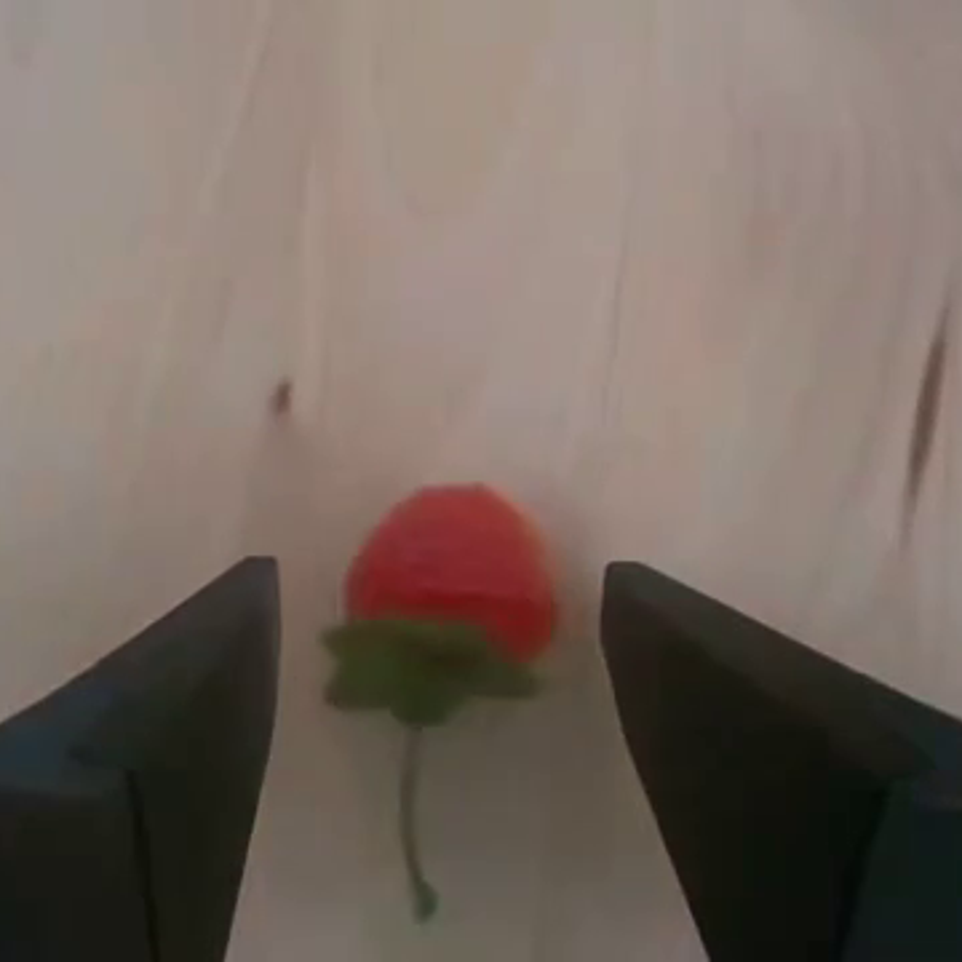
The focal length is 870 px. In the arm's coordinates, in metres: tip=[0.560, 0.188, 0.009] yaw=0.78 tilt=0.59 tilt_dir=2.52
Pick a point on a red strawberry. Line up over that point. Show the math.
Red strawberry: pixel (444, 631)
Going straight down, the gripper lands at: (445, 632)
Error right in the picture ~ 0.000 m
Error up in the picture ~ 0.000 m
Picture right, in the arm's axes = (cos(yaw), sin(yaw)) = (cos(0.78), sin(0.78)) = (0.711, 0.703)
Picture up, in the arm's axes = (-sin(yaw), cos(yaw)) = (-0.703, 0.711)
Move = error right * picture right + error up * picture up = 0.000 * (0.711, 0.703) + 0.000 * (-0.703, 0.711) = (0.000, 0.000) m
Goal = tip + move = (0.560, 0.188) + (0.000, 0.000) = (0.560, 0.188) m
Distance to move = sqrt(0.000**2 + 0.000**2) = 0.000 m
Lined up before moving (within 0.02 m)? 0.000 < 0.02, so yes
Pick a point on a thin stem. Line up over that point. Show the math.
Thin stem: pixel (426, 899)
Going straight down, the gripper lands at: (445, 632)
Error right in the picture ~ -0.003 m
Error up in the picture ~ -0.034 m
Picture right, in the arm's axes = (cos(yaw), sin(yaw)) = (cos(0.78), sin(0.78)) = (0.711, 0.703)
Picture up, in the arm's axes = (-sin(yaw), cos(yaw)) = (-0.703, 0.711)
Move = error right * picture right + error up * picture up = -0.003 * (0.711, 0.703) + (-0.034) * (-0.703, 0.711) = (0.022, -0.026) m
Goal = tip + move = (0.560, 0.188) + (0.022, -0.026) = (0.582, 0.162) m
Distance to move = sqrt(0.022**2 + (-0.026)**2) = 0.034 m
Lined up before moving (within 0.02 m)? 0.034 >= 0.02, so no
